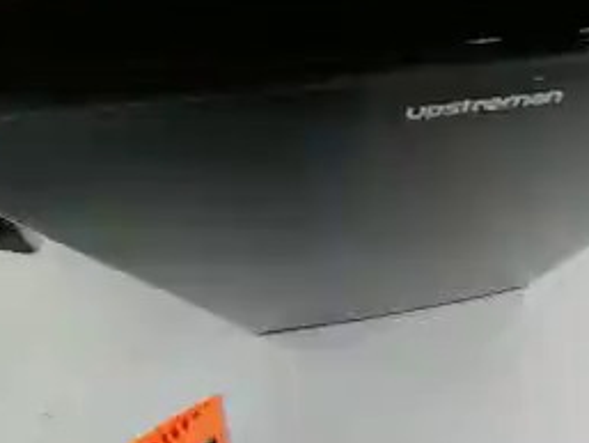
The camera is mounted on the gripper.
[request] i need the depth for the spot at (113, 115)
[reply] 22.3 cm
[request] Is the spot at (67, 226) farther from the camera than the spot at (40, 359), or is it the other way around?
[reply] the spot at (40, 359)
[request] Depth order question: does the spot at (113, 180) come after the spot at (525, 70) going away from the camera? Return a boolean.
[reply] true
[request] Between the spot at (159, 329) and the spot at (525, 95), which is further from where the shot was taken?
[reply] the spot at (159, 329)
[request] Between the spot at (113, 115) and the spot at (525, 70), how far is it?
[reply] 15.4 cm
